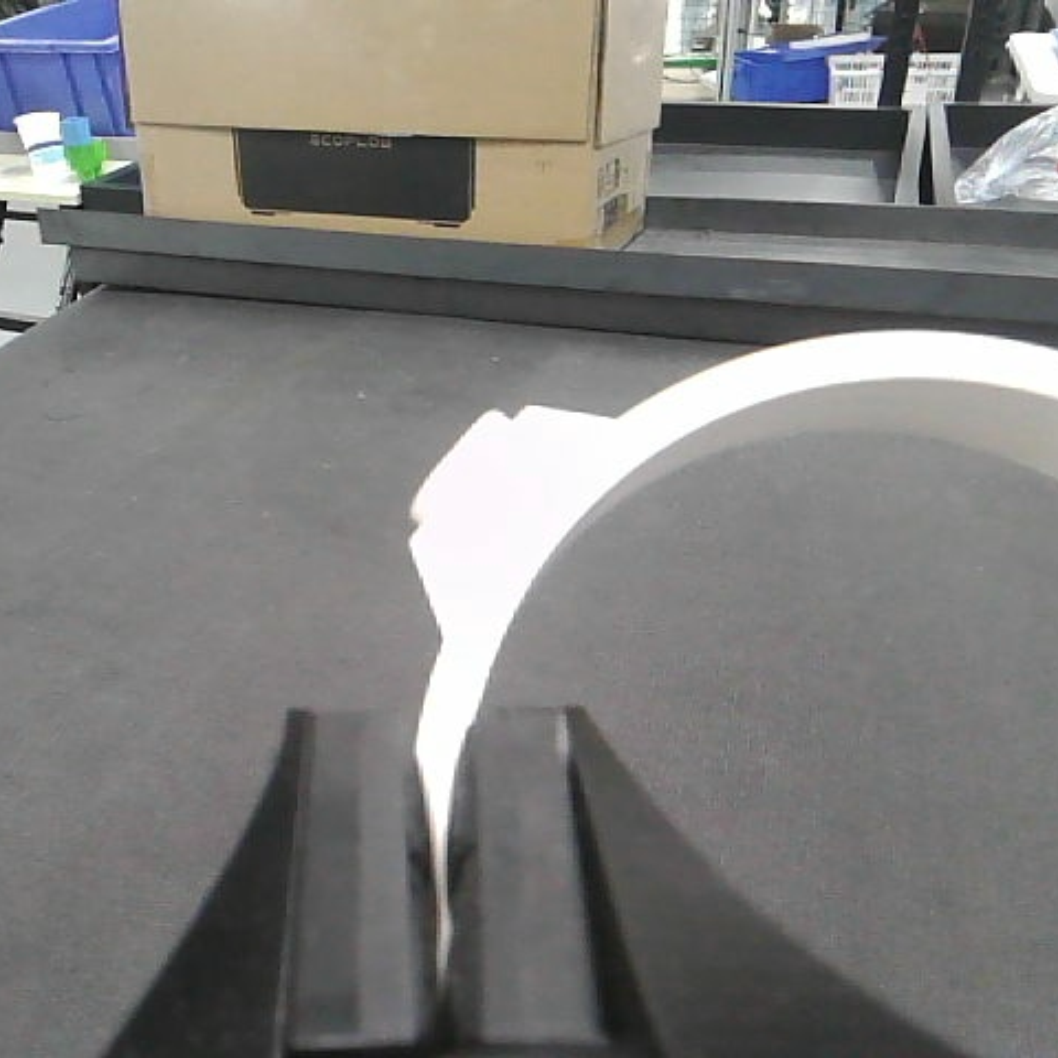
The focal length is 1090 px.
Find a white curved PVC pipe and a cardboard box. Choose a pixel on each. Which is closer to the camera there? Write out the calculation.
White curved PVC pipe: pixel (834, 382), depth ≈ 11.9 cm
Cardboard box: pixel (395, 100), depth ≈ 97.8 cm
Compare the depths: 11.9 < 97.8
Closer to the camera: white curved PVC pipe
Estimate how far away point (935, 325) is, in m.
0.893
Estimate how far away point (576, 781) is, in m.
0.099
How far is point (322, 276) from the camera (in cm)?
106.2
